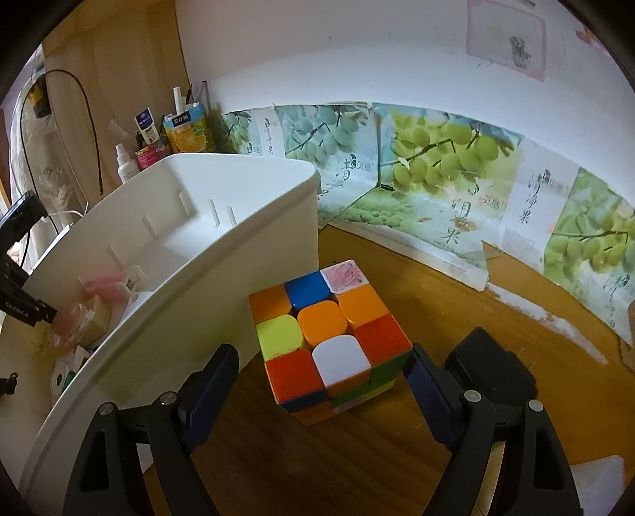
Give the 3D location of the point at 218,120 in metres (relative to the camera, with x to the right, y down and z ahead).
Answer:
(-0.202, -0.315, 0.377)

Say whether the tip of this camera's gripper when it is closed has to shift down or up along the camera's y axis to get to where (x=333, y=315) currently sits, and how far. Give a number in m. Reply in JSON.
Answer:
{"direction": "up", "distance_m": 0.022}

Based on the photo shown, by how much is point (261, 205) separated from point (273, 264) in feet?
0.272

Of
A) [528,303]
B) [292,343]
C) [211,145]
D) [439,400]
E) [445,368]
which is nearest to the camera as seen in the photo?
[439,400]

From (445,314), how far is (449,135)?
172mm

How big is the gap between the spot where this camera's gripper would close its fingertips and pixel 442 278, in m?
0.112

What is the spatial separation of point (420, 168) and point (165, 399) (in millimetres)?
284

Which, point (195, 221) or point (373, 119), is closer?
point (373, 119)

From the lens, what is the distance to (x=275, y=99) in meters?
0.278

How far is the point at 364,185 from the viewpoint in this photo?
0.283m

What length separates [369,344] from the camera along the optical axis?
0.296 ft

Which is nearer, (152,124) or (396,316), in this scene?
(396,316)

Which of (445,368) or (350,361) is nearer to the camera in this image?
(350,361)

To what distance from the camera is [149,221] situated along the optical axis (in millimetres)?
246

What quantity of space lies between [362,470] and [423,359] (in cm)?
7.0

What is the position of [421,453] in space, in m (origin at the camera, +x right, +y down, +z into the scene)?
(0.054, 0.093, 0.099)

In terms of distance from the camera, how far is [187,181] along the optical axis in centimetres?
24.2

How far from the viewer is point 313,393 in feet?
0.267

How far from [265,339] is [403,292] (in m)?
0.114

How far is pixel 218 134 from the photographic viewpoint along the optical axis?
1.356 ft

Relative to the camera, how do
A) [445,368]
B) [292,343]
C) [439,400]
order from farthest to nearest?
1. [445,368]
2. [292,343]
3. [439,400]

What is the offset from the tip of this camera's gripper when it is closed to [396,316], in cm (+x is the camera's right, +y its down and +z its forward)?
(5.0, -1.2, 3.1)

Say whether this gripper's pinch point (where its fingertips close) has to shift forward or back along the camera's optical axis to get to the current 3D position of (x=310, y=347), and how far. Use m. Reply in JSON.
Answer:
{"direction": "back", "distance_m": 0.035}

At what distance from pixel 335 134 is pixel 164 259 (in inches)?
9.88

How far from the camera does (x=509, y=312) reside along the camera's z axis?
0.482 feet

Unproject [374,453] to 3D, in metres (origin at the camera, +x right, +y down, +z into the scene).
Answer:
(0.028, 0.091, 0.104)

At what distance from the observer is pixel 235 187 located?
0.189m
